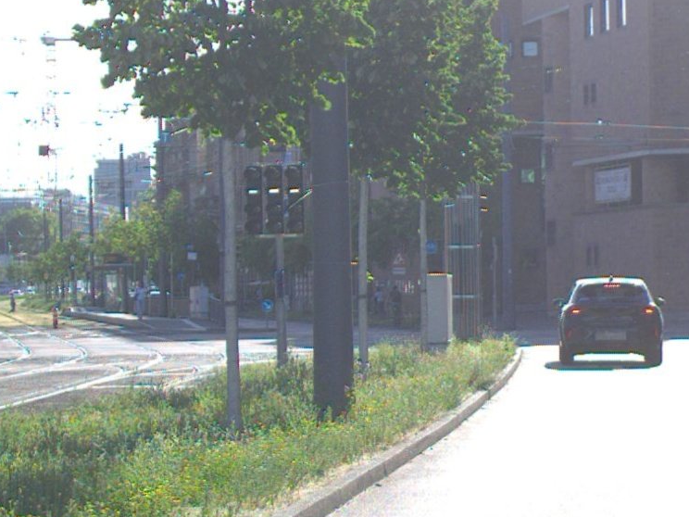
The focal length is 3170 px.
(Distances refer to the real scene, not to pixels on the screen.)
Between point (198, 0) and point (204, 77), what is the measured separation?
2.08 ft

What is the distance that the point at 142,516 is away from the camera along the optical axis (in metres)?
17.5

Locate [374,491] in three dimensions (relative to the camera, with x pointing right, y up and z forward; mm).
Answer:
(197, -1516, 20781)

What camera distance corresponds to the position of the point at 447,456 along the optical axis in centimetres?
2609

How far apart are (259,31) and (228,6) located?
33 centimetres

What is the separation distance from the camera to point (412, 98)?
3625cm

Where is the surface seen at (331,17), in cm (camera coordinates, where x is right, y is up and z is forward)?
(-10, 190, 2519)

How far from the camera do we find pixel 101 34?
25155 millimetres

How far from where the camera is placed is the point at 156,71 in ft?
82.0

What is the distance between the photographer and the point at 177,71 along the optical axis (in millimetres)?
25025

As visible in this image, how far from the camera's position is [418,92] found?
3639 centimetres

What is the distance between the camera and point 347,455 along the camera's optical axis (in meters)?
22.9

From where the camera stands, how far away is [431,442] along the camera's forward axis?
86.2ft

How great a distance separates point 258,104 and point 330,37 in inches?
30.4

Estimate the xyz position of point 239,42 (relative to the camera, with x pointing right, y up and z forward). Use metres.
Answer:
(-0.84, 1.73, 25.57)
